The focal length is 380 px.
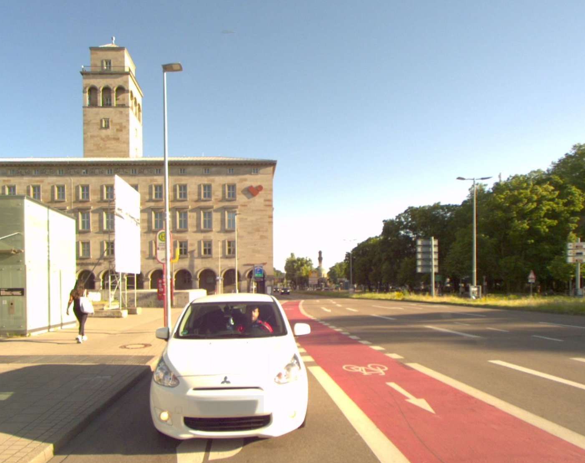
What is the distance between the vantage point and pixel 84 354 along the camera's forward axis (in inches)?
329

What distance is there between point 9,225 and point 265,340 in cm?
981

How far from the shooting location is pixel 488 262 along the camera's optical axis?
59389 mm

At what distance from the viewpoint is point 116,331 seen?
12.8m

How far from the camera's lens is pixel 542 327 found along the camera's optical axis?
13.2m

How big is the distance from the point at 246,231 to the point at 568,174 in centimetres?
5749

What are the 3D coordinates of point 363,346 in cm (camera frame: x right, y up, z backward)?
(186, -311, -1016)

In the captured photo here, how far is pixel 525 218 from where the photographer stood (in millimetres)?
61118

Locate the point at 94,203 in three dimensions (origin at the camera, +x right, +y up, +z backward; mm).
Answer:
(-29271, 3989, -54109)

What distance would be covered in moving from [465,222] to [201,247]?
4813 cm

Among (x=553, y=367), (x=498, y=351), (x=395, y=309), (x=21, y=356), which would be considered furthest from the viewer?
(x=395, y=309)

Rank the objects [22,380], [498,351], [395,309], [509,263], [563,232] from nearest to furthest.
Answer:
[22,380]
[498,351]
[395,309]
[509,263]
[563,232]

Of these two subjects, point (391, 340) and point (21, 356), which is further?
point (391, 340)

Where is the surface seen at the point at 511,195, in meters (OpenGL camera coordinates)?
(31.81, 4.77, -61.28)

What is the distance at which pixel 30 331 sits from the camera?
34.3ft

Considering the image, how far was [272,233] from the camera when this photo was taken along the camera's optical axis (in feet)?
186

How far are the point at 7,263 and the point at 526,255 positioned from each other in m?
61.8

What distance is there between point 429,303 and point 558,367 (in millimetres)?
21980

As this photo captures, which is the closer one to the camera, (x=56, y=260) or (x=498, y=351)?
(x=498, y=351)

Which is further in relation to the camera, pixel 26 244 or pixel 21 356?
pixel 26 244

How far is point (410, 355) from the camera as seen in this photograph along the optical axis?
871 cm

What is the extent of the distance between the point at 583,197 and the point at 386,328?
54.0 metres

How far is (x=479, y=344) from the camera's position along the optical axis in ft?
33.1
